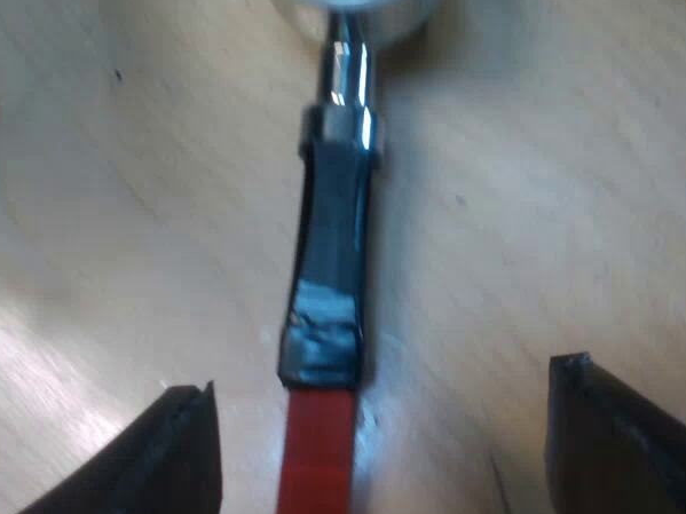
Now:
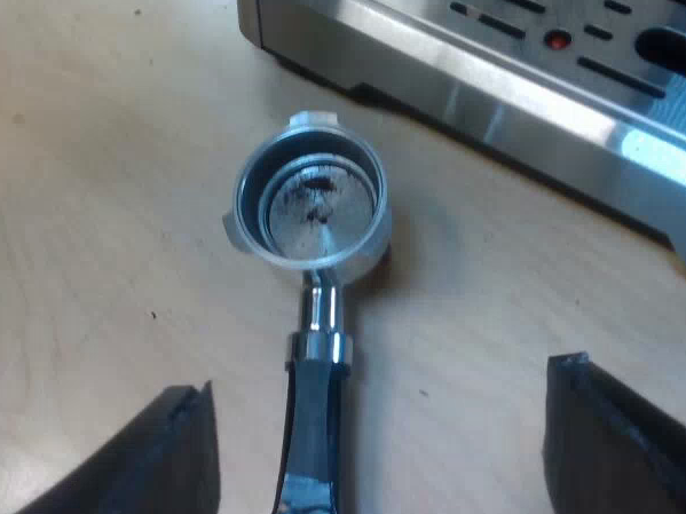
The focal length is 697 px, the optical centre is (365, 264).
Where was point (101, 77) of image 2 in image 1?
out of view
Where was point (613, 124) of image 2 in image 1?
out of view
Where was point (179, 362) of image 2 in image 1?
[151, 140]
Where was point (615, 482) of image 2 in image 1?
on the gripper
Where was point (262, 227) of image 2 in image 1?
out of view
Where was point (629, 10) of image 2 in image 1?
out of view
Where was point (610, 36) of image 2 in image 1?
out of view
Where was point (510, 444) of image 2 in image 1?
[563, 265]
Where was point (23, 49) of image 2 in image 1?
out of view
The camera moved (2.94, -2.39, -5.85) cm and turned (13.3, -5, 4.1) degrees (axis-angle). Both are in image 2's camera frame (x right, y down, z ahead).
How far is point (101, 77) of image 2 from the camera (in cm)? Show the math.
Match in image 1: out of view, so can't triangulate
Estimated depth ≈ 39.2 cm
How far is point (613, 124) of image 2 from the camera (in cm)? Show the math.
Match in image 1: out of view, so can't triangulate
Estimated depth ≈ 26.8 cm
